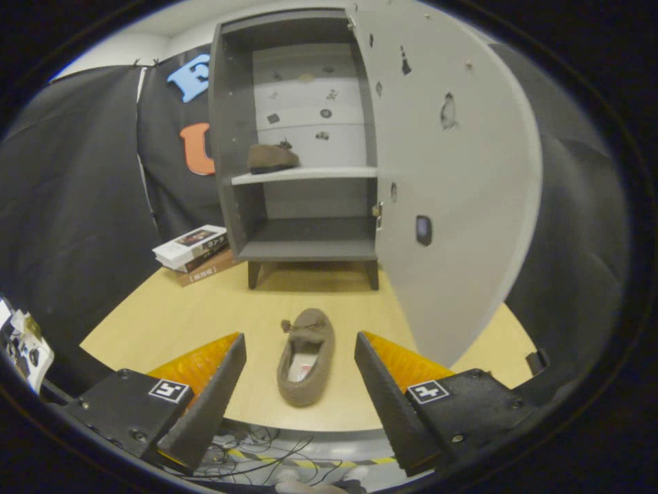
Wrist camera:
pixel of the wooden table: column 162, row 322
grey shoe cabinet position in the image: column 238, row 138
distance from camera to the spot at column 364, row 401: 26.0cm
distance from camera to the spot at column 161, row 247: 59.8cm
